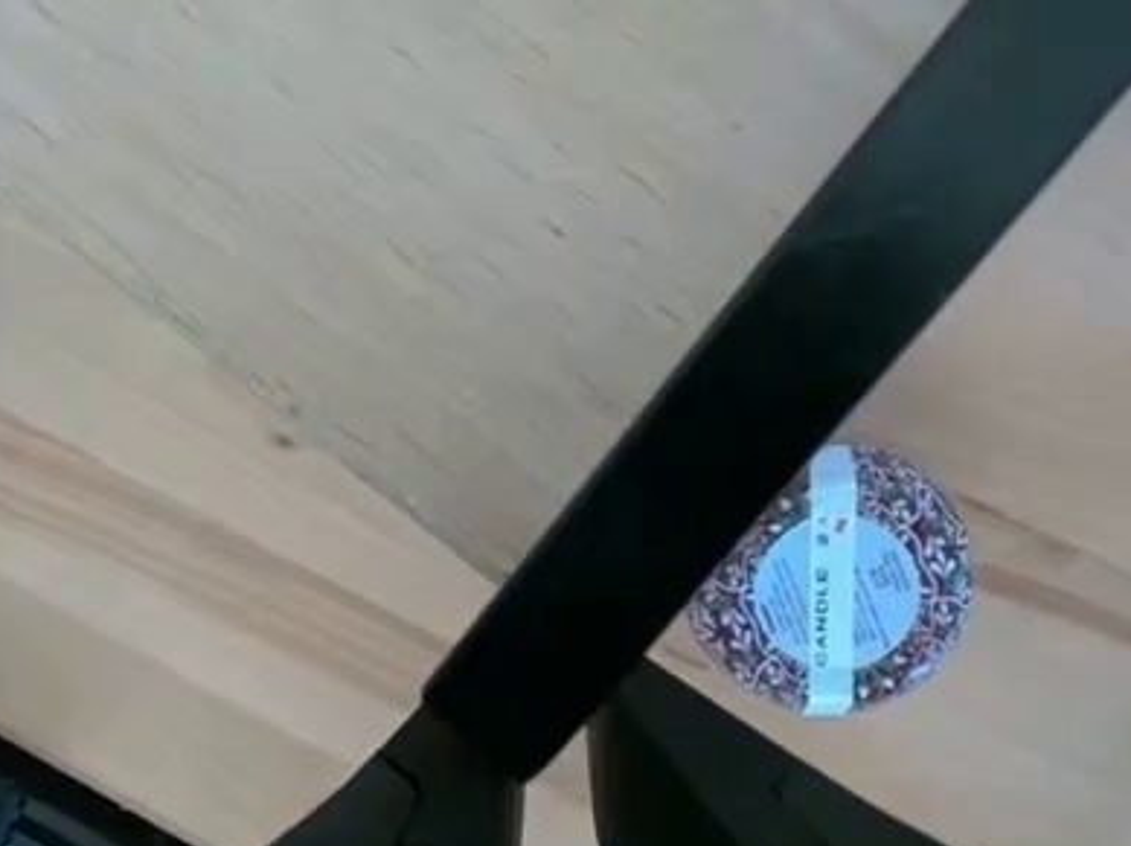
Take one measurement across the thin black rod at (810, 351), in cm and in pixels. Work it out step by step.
Real size ≈ 1.2 cm
Edges: (741, 292), (862, 395)
Size in the image = sqrt((862 - 741)^2 + (395 - 292)^2) = 159 px
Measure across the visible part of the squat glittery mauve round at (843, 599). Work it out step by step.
Real size ≈ 5.5 cm
Edges: (762, 694), (938, 489)
Size in the image = sqrt((938 - 762)^2 + (694 - 489)^2) = 270 px
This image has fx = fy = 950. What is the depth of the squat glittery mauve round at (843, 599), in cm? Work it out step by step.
Distance from the camera = focal length * real size / size in the image = 950 * 5.5 / 270 = 19.4 cm
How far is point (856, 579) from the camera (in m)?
0.190
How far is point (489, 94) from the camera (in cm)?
23.3
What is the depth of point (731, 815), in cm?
6.6
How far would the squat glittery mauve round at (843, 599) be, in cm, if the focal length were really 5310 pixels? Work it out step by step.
Distance from the camera = focal length * real size / size in the image = 5310 * 5.5 / 270 = 108.2 cm
